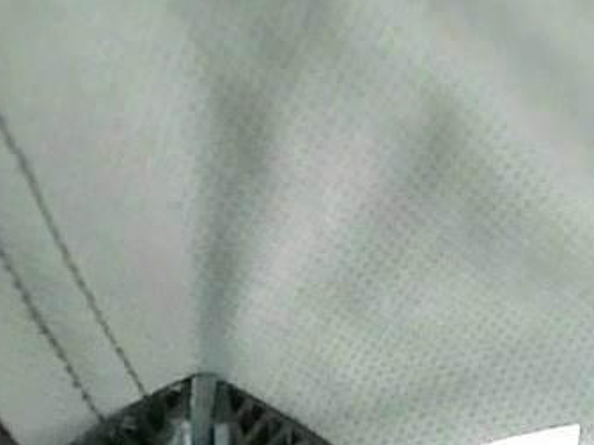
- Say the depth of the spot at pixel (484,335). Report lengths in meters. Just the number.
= 0.151
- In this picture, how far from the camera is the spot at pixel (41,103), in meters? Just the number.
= 0.127
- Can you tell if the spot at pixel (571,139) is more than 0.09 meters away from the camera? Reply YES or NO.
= YES
